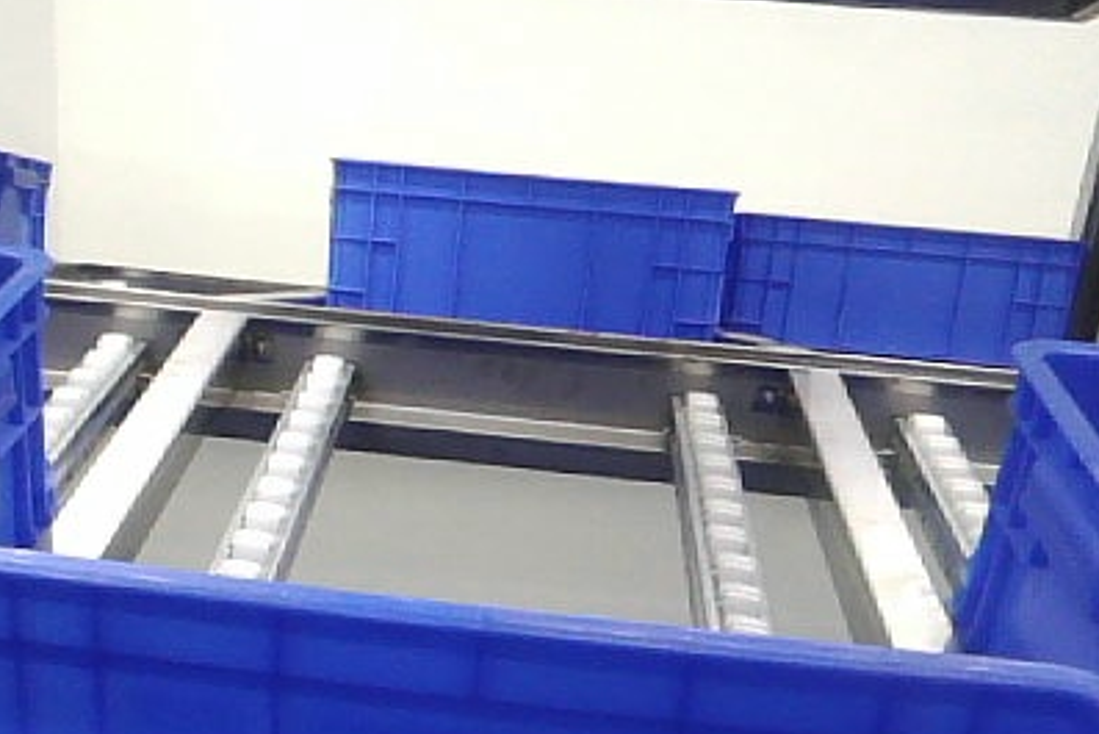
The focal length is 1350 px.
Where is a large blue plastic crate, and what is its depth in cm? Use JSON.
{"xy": [424, 242], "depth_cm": 139.0}
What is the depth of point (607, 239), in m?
1.37
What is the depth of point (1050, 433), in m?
0.64
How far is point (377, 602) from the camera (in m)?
0.45
